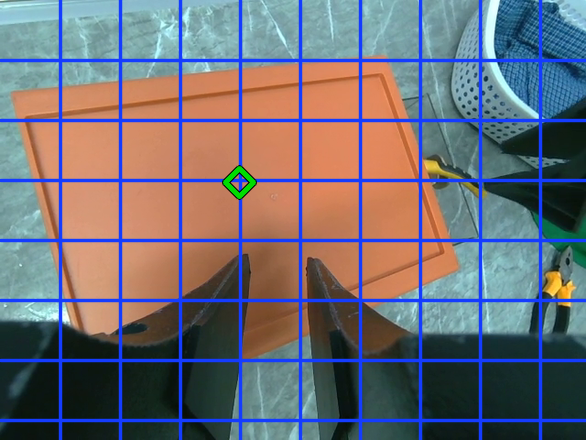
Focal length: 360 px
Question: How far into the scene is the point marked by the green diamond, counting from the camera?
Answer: 8.1 inches

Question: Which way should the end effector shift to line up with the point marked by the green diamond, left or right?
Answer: left

